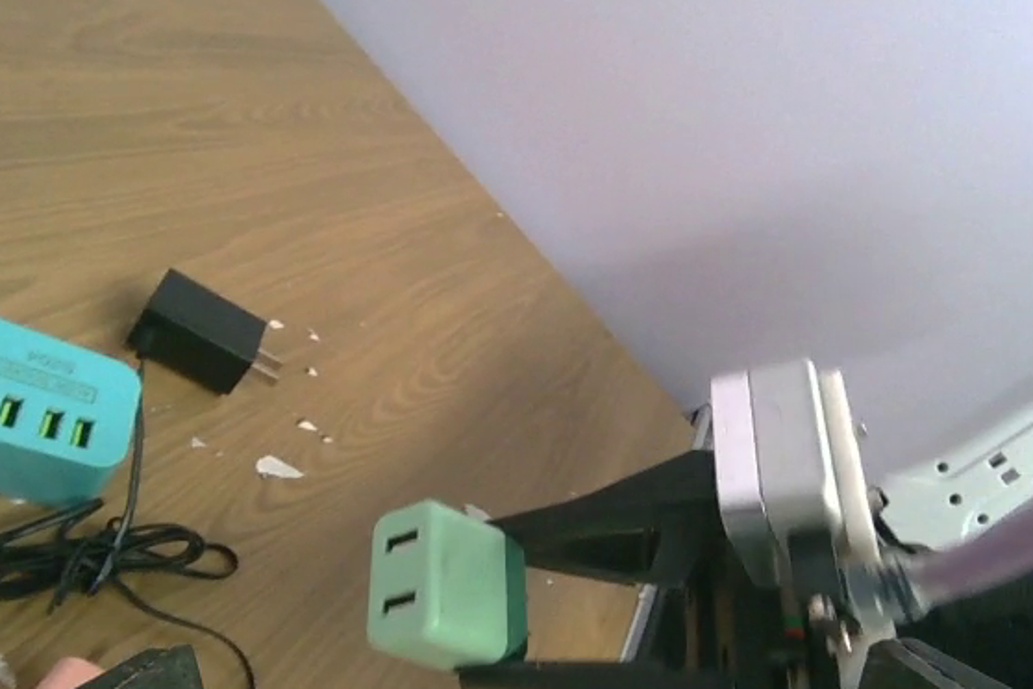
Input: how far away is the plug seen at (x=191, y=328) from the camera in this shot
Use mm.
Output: The depth is 308 mm.
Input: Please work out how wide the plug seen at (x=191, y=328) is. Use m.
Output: Maybe 0.039 m.
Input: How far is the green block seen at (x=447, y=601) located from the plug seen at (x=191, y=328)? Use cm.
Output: About 18.7 cm.
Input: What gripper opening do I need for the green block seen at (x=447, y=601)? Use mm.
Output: 47 mm, roughly.
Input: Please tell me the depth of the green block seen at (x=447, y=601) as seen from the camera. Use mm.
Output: I'd estimate 197 mm.
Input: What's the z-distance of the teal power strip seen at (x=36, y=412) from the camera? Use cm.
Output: Its depth is about 23.9 cm.
